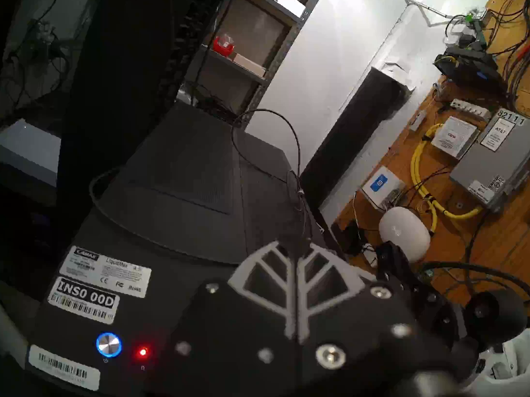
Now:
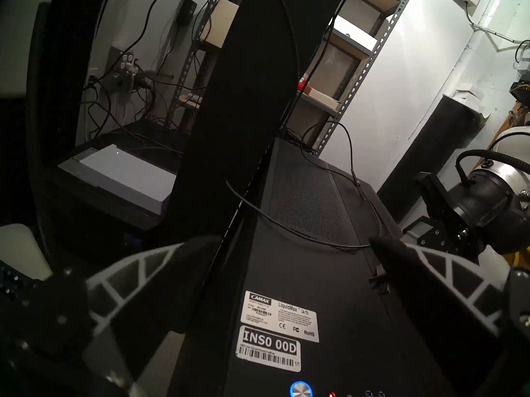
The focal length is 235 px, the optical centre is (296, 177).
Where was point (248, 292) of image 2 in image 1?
[75, 247]
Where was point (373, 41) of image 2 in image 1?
[302, 8]
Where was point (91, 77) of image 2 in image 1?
[11, 52]
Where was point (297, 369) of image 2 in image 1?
[109, 321]
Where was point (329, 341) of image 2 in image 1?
[158, 298]
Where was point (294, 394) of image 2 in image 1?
[100, 345]
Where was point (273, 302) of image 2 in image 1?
[101, 258]
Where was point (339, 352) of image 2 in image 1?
[168, 308]
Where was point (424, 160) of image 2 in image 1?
[352, 131]
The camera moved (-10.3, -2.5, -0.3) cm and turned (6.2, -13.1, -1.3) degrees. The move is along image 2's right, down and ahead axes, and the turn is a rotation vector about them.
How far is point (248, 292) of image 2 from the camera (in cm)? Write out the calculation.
Match in image 1: (75, 247)
Lens distortion: too large to triangulate
Depth ≈ 19.7 cm
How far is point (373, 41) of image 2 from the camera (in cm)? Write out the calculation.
Match in image 1: (302, 8)
Lens distortion: too large to triangulate
Depth ≈ 124.5 cm
